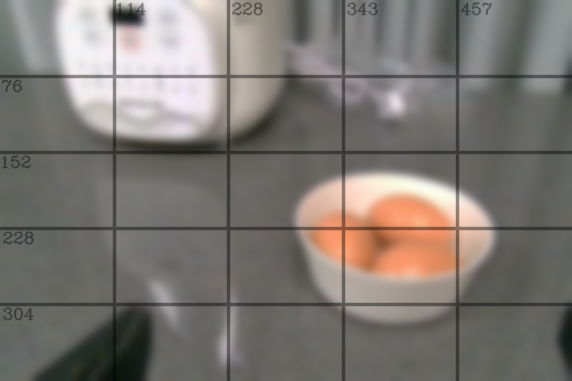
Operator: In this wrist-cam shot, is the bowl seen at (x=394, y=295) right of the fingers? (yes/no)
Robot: Yes
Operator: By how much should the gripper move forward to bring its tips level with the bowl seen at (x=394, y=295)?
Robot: About 5.3 inches
